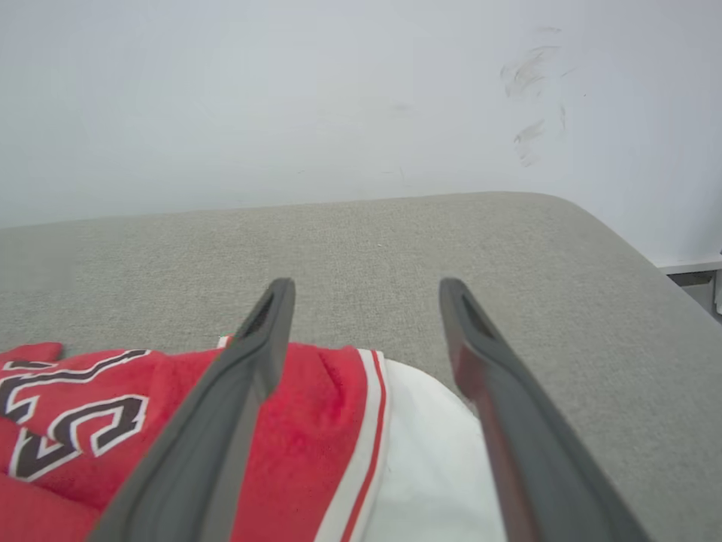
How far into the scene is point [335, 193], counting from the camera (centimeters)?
60.8
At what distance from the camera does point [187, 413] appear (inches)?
2.6
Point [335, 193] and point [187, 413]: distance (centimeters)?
56.4
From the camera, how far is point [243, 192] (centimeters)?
59.4
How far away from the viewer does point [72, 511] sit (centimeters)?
12.6
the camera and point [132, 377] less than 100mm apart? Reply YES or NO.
NO
